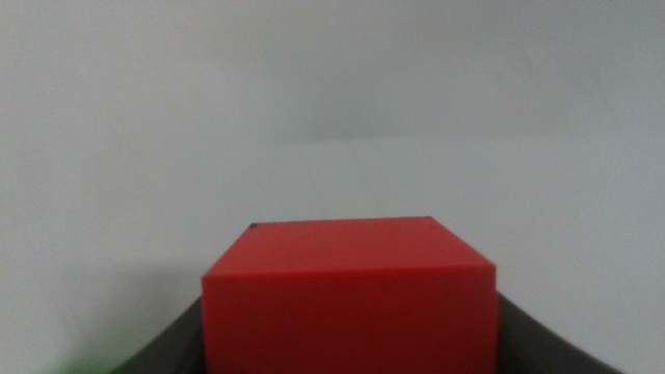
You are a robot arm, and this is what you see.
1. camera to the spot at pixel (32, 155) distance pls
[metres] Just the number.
0.211
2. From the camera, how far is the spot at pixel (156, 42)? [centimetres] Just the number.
21.5
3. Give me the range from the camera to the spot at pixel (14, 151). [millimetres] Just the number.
211
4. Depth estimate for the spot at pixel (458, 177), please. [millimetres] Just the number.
223
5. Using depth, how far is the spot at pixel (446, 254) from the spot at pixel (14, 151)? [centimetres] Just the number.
20.1
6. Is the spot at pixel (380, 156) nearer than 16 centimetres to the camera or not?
no
